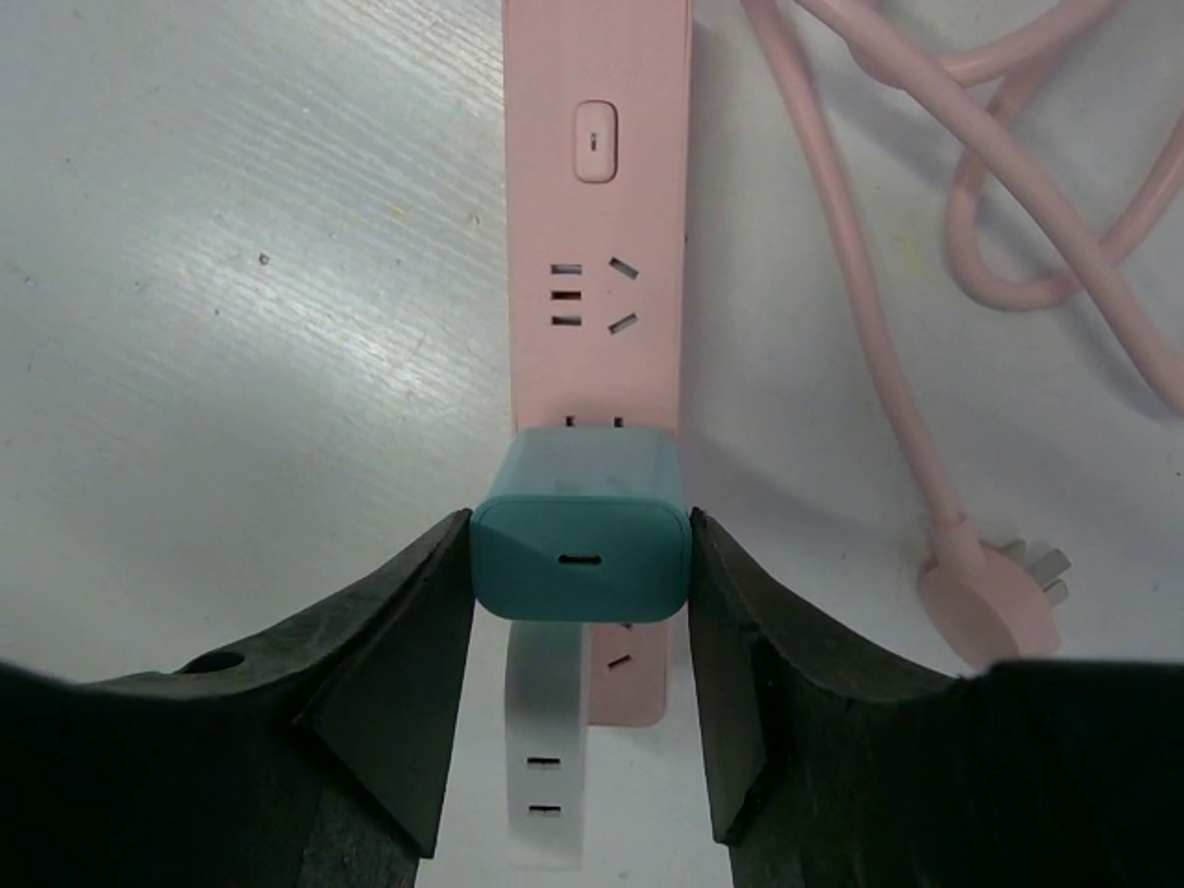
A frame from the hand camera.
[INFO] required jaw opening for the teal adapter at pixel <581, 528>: 1.6 inches.
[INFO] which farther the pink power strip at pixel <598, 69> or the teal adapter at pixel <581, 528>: The pink power strip.
